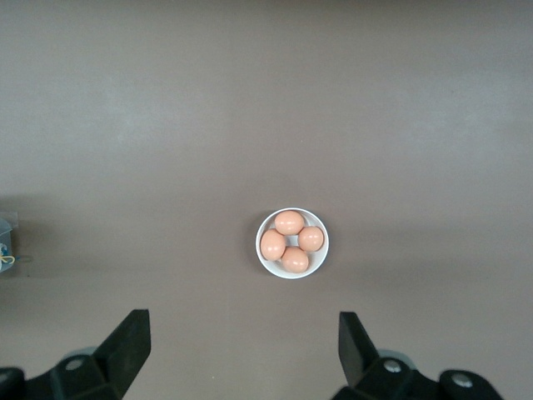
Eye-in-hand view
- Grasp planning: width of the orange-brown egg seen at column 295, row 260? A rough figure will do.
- That'd be about 0.04 m.
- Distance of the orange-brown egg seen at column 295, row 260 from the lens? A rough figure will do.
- Depth: 0.54 m.
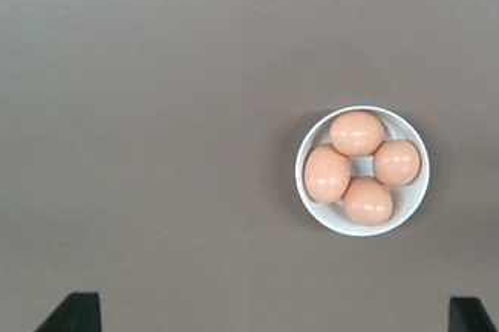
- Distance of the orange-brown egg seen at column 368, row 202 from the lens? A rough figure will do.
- Depth: 0.54 m.
